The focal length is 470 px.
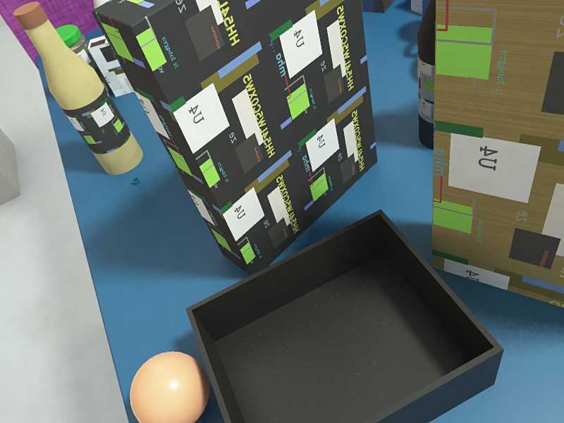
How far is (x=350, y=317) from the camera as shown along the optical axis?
0.439 m

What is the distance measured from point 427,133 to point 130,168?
0.404m

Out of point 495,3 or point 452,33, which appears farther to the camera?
point 452,33

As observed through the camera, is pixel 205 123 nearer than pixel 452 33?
No

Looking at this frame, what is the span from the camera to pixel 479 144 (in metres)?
0.322

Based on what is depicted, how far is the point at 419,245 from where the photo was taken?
478mm

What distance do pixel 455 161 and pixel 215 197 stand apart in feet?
0.638

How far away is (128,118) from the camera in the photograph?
762mm

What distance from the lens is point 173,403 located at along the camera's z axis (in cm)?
36.8

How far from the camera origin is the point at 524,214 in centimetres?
34.8

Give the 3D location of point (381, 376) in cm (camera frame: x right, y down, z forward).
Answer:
(8.4, 14.0, 39.7)

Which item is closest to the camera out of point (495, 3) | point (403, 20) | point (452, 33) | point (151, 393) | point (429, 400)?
point (495, 3)

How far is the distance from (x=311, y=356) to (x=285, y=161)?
18.1cm

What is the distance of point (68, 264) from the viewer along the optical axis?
1.799m

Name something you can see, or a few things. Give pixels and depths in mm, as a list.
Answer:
- bottle (81, 94): 575 mm
- box (252, 108): 388 mm
- ball (169, 389): 370 mm
- bin (344, 335): 429 mm

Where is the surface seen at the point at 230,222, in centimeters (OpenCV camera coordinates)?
(-4.7, 1.0, 42.9)

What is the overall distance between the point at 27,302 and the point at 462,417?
1.734 metres

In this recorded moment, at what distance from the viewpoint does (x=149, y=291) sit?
0.518 m
